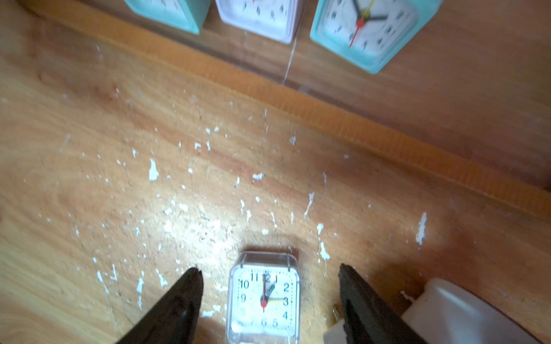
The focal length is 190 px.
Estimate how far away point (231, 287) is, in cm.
16.3
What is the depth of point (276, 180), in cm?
18.2
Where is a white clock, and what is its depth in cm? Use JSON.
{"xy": [265, 280], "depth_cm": 16.2}
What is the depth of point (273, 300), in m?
0.163
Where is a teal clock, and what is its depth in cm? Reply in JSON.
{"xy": [364, 30], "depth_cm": 13.1}
